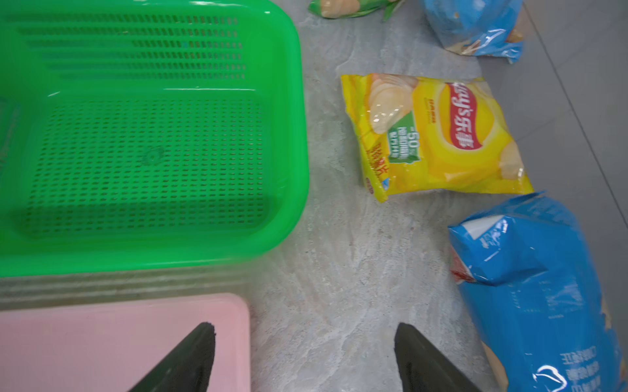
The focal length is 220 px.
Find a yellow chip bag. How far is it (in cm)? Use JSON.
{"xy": [435, 139], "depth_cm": 24.6}
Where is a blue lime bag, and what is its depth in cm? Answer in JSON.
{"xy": [472, 25], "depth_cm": 29.6}
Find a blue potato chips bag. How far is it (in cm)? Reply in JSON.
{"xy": [522, 266], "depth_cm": 20.4}
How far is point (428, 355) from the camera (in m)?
0.073
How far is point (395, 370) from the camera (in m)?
0.243
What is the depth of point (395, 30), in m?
0.372
